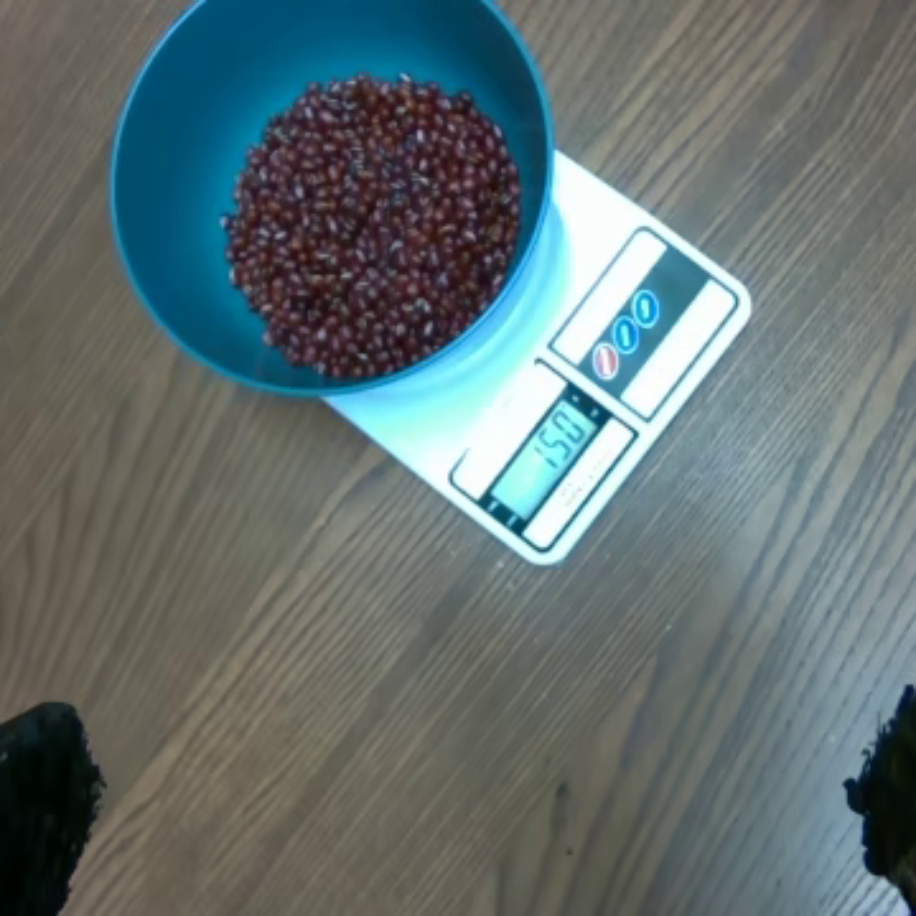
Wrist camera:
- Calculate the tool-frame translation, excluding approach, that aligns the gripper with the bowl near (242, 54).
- 10 cm to the left and 7 cm up.
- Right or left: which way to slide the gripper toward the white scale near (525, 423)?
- Right.
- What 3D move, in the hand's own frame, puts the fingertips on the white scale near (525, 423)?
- 1 cm to the right, 7 cm down and 26 cm forward.
